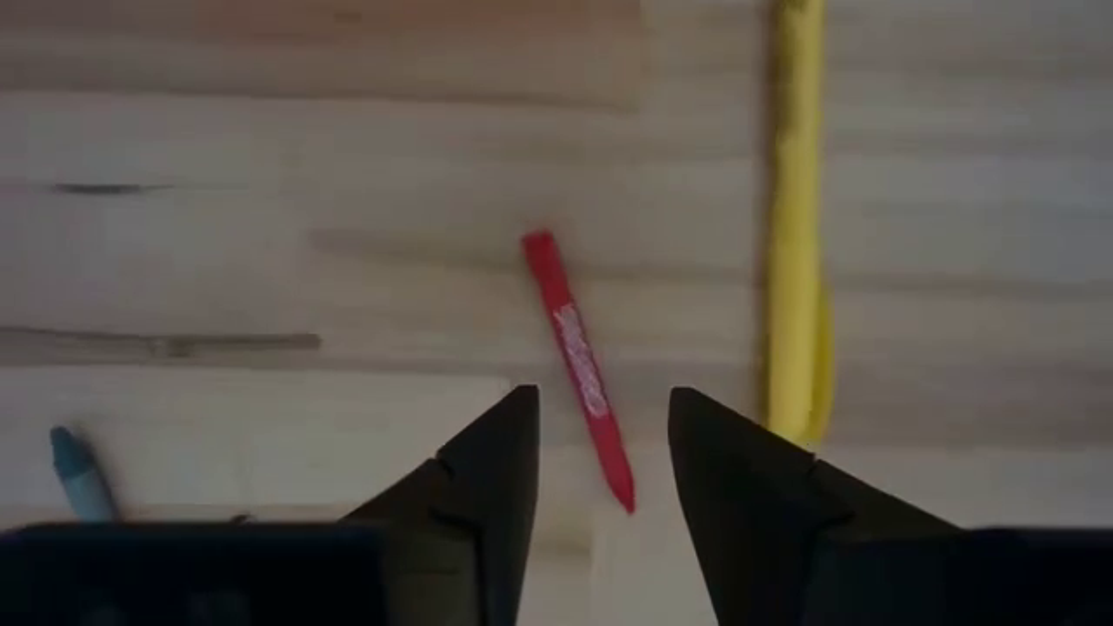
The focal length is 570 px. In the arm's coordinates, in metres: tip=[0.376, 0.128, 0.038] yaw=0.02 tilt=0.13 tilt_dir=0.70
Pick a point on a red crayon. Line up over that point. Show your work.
Red crayon: pixel (578, 364)
Going straight down, the gripper lands at: (580, 343)
Offset right in the picture ≈ 0.000 m
Offset up in the picture ≈ -0.006 m
Picture right, in the arm's axes = (cos(yaw), sin(yaw)) = (cos(0.02), sin(0.02)) = (1.000, 0.020)
Picture up, in the arm's axes = (-sin(yaw), cos(yaw)) = (-0.020, 1.000)
Move = offset right × picture right + offset up × picture up = 0.000 × (1.000, 0.020) + (-0.006) × (-0.020, 1.000) = (0.000, -0.006) m
New position = tip + move = (0.376, 0.128) + (0.000, -0.006) = (0.376, 0.122) m
Distance to move = √(0.000² + (-0.006)²) = 0.006 m
Lined up to begin with (within 0.02 m)? 0.006 < 0.02, so yes
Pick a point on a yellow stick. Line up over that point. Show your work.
Yellow stick: pixel (795, 226)
Going straight down, the gripper lands at: (580, 343)
Offset right in the picture ≈ 0.054 m
Offset up in the picture ≈ 0.033 m
Picture right, in the arm's axes = (cos(yaw), sin(yaw)) = (cos(0.02), sin(0.02)) = (1.000, 0.020)
Picture up, in the arm's axes = (-sin(yaw), cos(yaw)) = (-0.020, 1.000)
Move = offset right × picture right + offset up × picture up = 0.054 × (1.000, 0.020) + 0.033 × (-0.020, 1.000) = (0.053, 0.034) m
New position = tip + move = (0.376, 0.128) + (0.053, 0.034) = (0.429, 0.162) m
Distance to move = √(0.053² + 0.034²) = 0.063 m
Lined up to begin with (within 0.02 m)? 0.063 ≥ 0.02, so no
